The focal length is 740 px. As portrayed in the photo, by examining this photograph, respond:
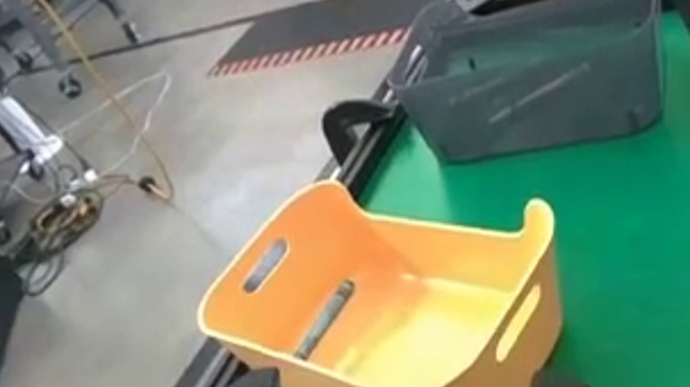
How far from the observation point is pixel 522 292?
0.36 meters

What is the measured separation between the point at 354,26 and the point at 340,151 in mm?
2629

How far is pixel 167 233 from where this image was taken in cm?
261.0

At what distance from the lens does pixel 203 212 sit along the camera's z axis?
258.9 centimetres

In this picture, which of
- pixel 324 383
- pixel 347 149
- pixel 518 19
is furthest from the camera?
pixel 347 149

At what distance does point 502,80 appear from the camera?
540mm

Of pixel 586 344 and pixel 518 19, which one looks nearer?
pixel 586 344

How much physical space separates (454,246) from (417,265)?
0.04 meters

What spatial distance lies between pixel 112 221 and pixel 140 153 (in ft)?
1.58

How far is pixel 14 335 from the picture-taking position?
2.53m

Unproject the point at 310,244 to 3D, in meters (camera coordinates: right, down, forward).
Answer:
(-0.024, 0.037, 0.518)

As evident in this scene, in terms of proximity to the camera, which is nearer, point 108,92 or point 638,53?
point 638,53

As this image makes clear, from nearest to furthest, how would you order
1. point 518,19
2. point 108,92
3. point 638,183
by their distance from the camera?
point 638,183 → point 518,19 → point 108,92

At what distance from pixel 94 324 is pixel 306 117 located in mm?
1067

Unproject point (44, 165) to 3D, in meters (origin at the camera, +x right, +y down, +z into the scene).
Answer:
(-1.410, -0.128, 3.478)

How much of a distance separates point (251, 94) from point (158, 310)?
122.6 centimetres

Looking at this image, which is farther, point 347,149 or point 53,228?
point 53,228

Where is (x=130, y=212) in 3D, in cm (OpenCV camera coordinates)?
(-82.6, 7.9, 285.3)

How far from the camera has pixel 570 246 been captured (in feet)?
1.57

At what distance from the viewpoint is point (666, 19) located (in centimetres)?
64.1

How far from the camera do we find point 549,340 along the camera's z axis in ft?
1.32

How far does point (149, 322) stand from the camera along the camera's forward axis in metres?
2.23

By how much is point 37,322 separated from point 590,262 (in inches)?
96.36
